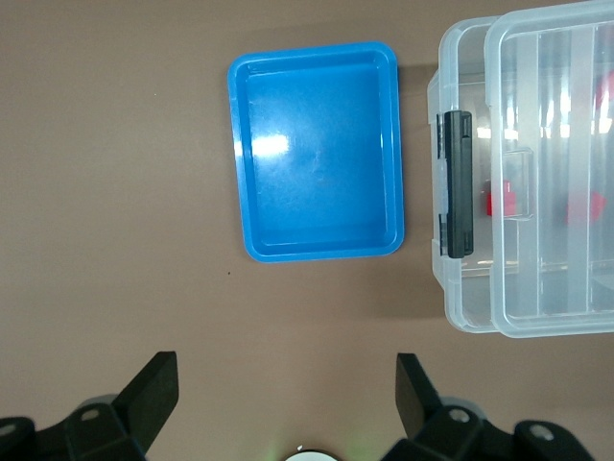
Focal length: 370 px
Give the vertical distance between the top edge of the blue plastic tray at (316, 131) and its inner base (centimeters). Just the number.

3

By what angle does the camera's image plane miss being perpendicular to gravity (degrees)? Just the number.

9

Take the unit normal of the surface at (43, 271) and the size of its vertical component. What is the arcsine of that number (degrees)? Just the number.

90

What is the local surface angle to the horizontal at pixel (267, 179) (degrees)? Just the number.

0

